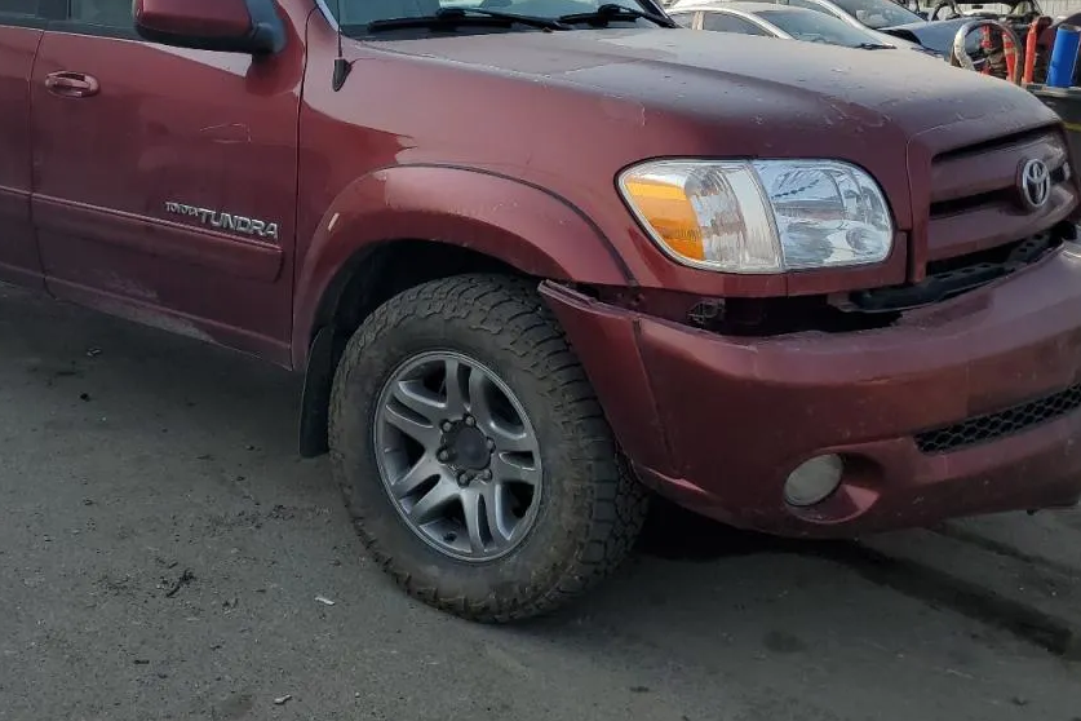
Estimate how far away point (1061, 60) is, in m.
6.211
